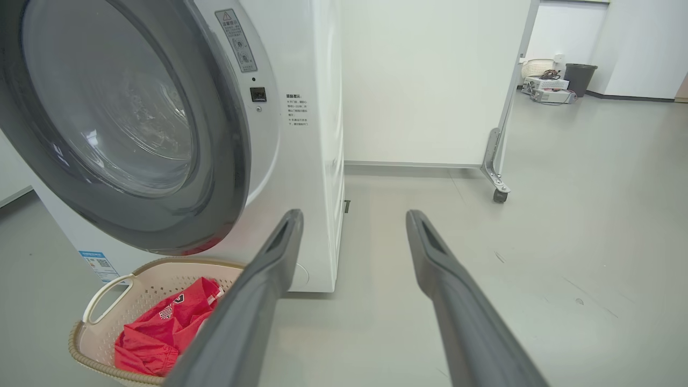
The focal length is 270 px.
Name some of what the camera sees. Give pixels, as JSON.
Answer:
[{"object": "basket", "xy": [107, 287]}]

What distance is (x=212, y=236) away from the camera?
0.386 m
